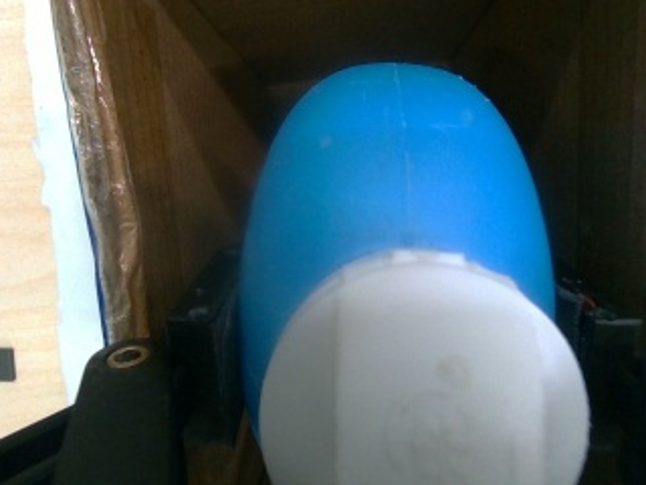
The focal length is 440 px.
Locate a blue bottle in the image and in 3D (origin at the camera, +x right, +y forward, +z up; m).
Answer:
(394, 182), at (0.011, 0.066, 0.009)

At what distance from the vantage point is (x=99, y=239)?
0.255 feet

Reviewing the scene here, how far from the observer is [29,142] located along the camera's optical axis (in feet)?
0.855

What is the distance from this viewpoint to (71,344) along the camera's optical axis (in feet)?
0.887

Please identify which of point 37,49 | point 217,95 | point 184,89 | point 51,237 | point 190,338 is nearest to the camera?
point 190,338

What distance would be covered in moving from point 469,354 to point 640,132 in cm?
5.5

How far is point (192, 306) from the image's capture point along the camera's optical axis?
0.073 meters

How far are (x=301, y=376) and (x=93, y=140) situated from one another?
52 mm

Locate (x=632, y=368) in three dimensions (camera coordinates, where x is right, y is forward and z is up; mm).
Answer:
(50, 68, -20)

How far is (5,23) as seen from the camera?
254 mm

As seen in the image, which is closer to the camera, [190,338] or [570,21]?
[190,338]

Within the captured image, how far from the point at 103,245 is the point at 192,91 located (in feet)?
0.128

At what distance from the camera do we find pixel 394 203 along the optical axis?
0.214 ft

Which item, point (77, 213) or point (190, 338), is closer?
point (190, 338)

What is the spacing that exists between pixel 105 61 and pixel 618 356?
0.097 meters

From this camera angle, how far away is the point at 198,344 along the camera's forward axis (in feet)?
0.227

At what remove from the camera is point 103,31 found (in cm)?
7.5

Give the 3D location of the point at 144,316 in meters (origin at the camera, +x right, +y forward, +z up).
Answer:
(-0.028, 0.070, -0.012)

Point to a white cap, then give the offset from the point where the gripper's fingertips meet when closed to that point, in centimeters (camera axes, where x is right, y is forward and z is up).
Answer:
[420,372], offset (-0.1, -6.0, -0.8)
